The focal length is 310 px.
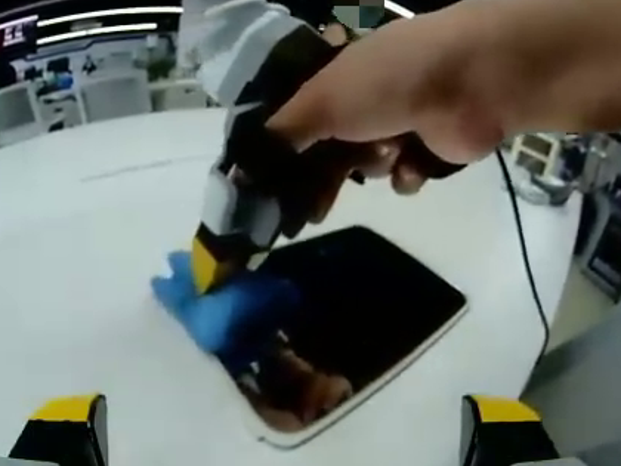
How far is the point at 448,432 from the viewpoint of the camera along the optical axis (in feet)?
0.514

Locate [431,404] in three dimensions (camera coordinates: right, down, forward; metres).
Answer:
(0.084, 0.111, 0.176)

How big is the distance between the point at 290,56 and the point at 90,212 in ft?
1.076

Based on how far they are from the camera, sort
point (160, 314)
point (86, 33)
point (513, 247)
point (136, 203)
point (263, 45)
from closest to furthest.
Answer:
point (263, 45)
point (160, 314)
point (136, 203)
point (513, 247)
point (86, 33)

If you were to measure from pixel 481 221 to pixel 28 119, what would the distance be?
2.230 m

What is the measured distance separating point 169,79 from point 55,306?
3.446 meters

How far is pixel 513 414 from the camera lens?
81 mm

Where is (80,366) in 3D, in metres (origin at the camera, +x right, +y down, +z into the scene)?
(-0.149, 0.085, 0.152)

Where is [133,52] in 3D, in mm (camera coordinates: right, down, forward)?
(-2937, -3257, 4195)

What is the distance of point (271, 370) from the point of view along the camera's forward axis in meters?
0.181

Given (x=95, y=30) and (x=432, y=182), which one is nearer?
(x=432, y=182)

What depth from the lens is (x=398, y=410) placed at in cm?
17.1

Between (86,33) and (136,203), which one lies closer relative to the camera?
(136,203)

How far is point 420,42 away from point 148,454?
8.91 inches

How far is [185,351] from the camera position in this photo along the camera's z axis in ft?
0.607

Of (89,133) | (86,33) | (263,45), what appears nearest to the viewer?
(263,45)

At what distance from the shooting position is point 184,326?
20.0 cm

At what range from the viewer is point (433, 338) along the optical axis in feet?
0.742

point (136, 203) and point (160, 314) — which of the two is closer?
point (160, 314)

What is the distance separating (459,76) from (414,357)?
0.185 meters

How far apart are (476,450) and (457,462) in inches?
4.17

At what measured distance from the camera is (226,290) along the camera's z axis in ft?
0.637

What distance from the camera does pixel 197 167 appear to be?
1.607 feet
